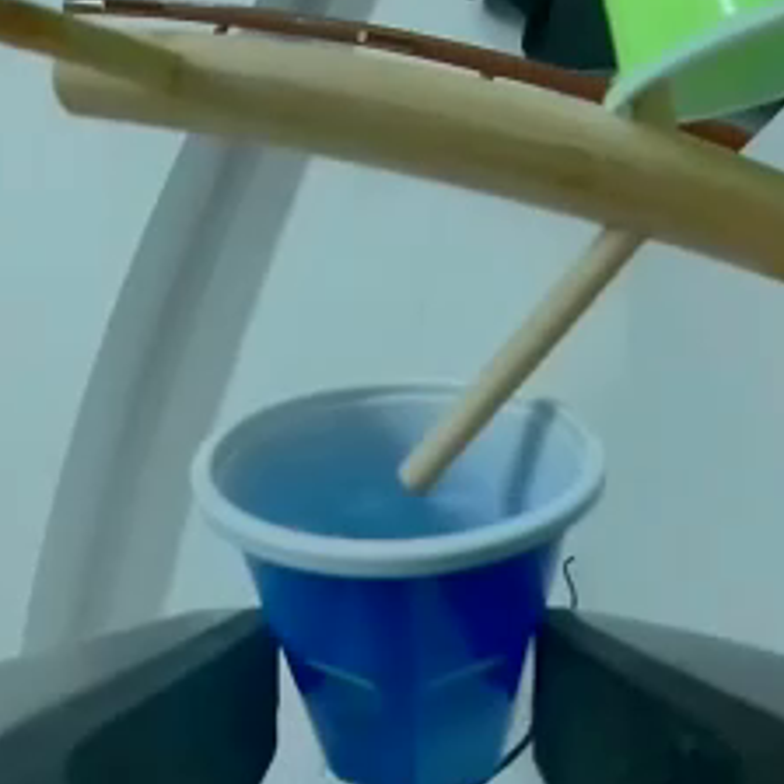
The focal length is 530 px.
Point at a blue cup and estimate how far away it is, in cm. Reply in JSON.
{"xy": [407, 586], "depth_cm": 6.7}
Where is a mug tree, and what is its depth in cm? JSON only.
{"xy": [491, 141], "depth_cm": 8.6}
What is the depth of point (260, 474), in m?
0.09
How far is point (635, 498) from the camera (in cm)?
54.1
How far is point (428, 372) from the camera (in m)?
0.85
